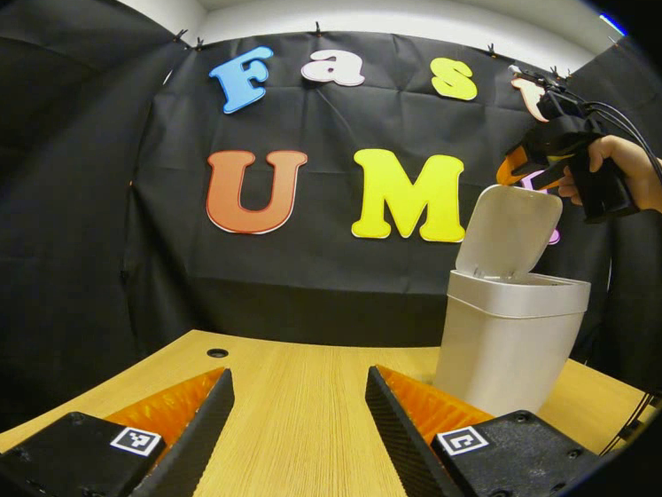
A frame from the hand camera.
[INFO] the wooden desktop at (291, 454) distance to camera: 0.261 meters
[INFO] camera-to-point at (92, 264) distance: 0.545 meters
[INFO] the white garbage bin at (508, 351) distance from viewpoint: 0.263 meters
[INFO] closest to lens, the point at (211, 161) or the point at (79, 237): the point at (79, 237)
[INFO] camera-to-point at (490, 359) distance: 0.276 meters
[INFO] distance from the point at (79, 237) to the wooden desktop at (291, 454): 0.715 meters
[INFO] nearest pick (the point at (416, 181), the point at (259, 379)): the point at (259, 379)
